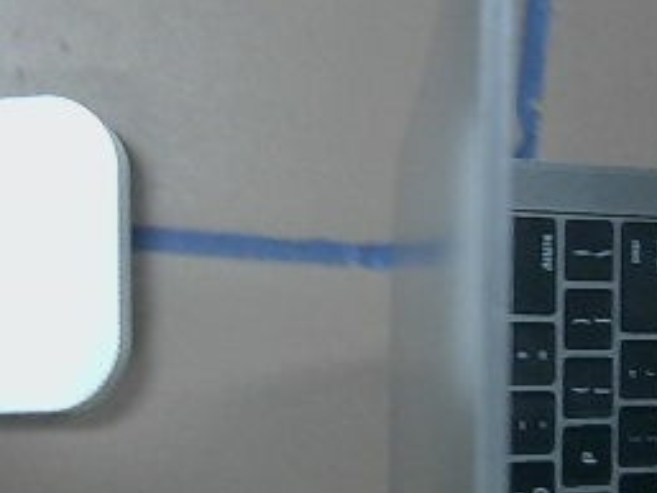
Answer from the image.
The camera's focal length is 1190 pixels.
Input: What's the depth of the spot at pixel (625, 353) in this frame? Measure in centimetres.
Output: approximately 34.4 centimetres
Input: please estimate depth for the spot at pixel (522, 90)
Measure in centimetres.
Output: approximately 45.8 centimetres
Input: Give me the depth of the spot at pixel (295, 371). Measure in centimetres.
Output: approximately 45.0 centimetres
Input: Could you estimate how far the spot at pixel (568, 67) is from the camera? Measure in centimetres.
Output: approximately 45.8 centimetres
Input: Guess how far the spot at pixel (550, 438) is from the lens. Measure in centimetres.
Output: approximately 33.5 centimetres
Input: The spot at pixel (625, 353) is how far from the spot at pixel (550, 438)? Measure in centimetres.
Output: approximately 3.4 centimetres
Input: Distance of the spot at pixel (37, 31) from camera < 76 centimetres? Return a boolean.
Output: true
